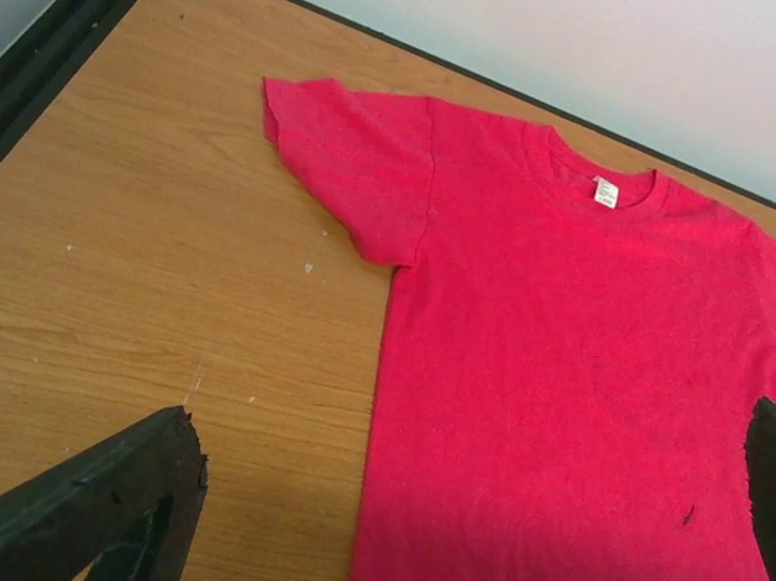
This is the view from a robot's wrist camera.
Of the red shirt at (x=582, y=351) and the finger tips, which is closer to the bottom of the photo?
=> The finger tips.
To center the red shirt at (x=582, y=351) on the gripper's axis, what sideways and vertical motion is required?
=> Right by 9.9 cm, down by 23.3 cm.
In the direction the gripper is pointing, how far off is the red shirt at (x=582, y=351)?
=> 34.1 cm.
